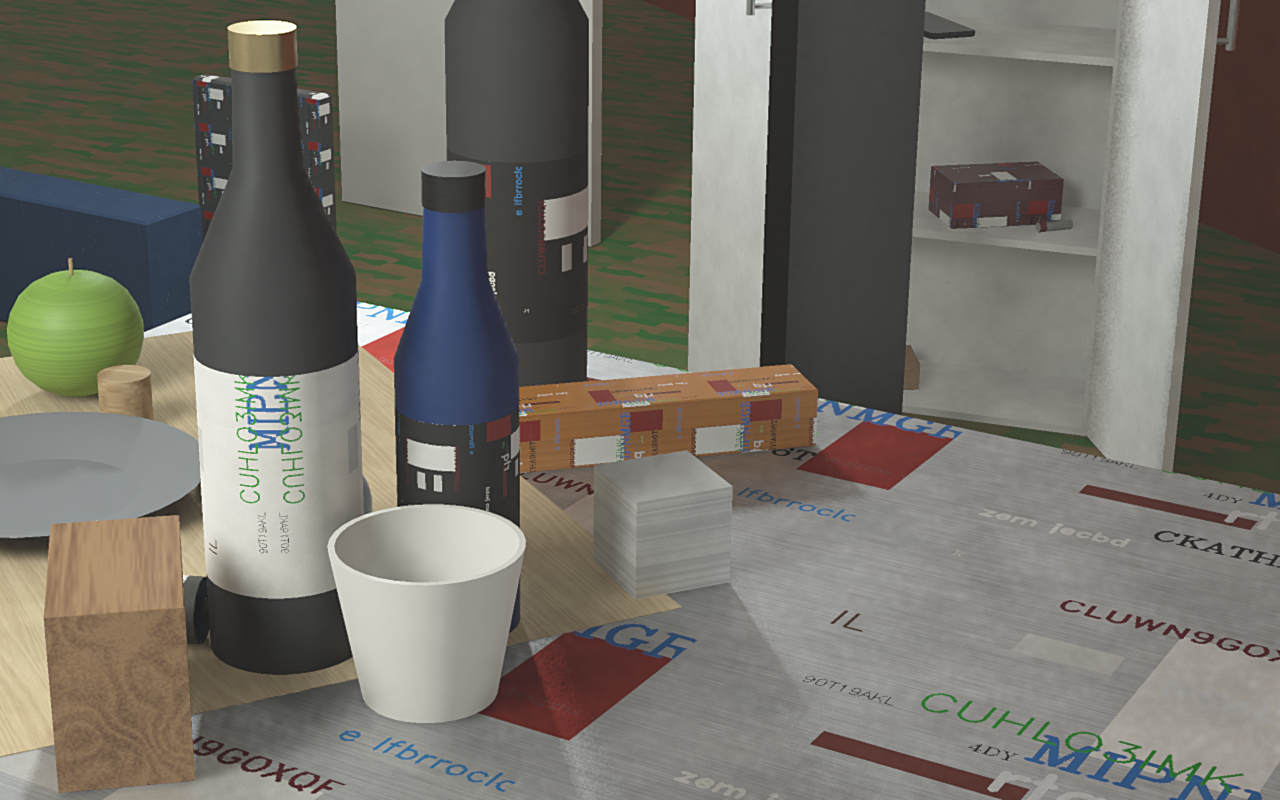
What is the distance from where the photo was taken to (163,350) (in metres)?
1.51

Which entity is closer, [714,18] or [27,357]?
[27,357]

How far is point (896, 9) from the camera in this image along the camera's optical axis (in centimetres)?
257.7

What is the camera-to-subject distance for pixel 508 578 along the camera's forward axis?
40.46 inches

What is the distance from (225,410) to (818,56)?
1.48m

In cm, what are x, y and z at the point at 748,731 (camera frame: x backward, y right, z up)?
(-103.9, 4.9, -15.1)

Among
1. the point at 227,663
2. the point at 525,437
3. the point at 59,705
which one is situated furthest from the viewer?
the point at 525,437

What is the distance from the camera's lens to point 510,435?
1094 mm

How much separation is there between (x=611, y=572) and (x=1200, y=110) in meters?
1.67

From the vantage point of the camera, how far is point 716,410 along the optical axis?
4.404ft

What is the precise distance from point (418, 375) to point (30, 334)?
41.8cm

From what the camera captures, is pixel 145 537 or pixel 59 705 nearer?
pixel 59 705

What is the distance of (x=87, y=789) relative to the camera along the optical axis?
98.1 cm

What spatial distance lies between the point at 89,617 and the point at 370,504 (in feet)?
0.86

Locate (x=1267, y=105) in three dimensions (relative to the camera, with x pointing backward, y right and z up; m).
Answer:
(-3.880, 1.064, 0.499)

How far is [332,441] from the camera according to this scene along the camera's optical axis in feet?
3.46

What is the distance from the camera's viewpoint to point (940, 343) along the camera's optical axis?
10.902 ft

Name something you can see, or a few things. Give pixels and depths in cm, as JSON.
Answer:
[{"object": "cube", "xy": [662, 524], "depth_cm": 115.8}, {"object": "cup", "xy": [428, 625], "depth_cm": 101.4}]
